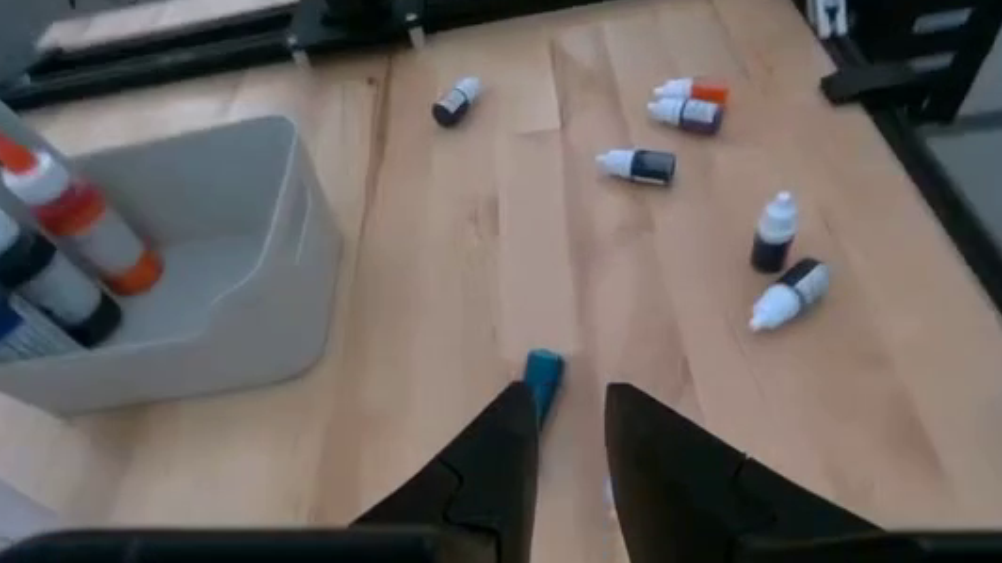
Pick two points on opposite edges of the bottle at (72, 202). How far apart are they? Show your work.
Actual span ≈ 3.5 cm
Opposite edges: (47, 230), (91, 183)
Span in the image = √((91 - 47)² + (230 - 183)²) = 64 px
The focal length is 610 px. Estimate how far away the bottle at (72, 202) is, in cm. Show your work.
Depth = focal length × actual span / span in the image = 610 × 3.5 / 64 = 33.4 cm
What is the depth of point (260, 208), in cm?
39.8
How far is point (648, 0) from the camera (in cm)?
51.8
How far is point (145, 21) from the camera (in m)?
0.650
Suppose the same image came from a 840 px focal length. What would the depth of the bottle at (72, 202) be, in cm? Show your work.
Depth = focal length × actual span / span in the image = 840 × 3.5 / 64 = 45.9 cm
